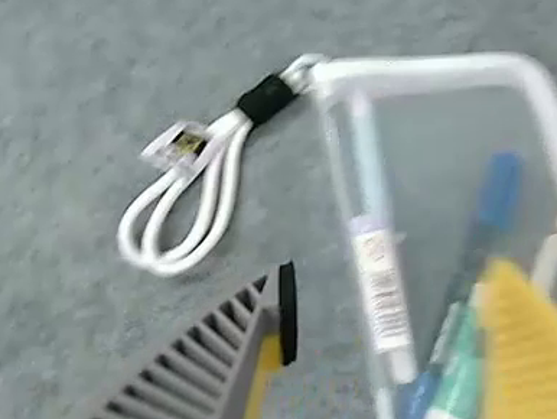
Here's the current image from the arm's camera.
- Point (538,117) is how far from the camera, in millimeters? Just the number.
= 320
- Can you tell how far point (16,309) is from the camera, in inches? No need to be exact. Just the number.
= 12
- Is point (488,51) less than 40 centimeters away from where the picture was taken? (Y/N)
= Y
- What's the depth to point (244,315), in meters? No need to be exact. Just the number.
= 0.11
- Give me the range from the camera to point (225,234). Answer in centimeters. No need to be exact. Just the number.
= 31
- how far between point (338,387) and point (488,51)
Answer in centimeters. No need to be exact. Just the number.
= 19
